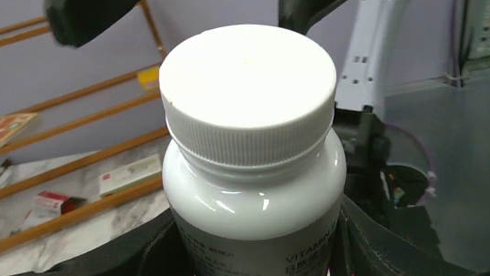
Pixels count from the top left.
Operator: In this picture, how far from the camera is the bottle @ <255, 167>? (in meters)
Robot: 0.073m
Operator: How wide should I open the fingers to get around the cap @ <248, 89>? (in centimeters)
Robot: 3.5cm
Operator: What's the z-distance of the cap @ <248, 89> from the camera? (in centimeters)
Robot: 7.2cm
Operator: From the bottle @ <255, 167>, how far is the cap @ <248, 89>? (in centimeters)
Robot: 1.6cm
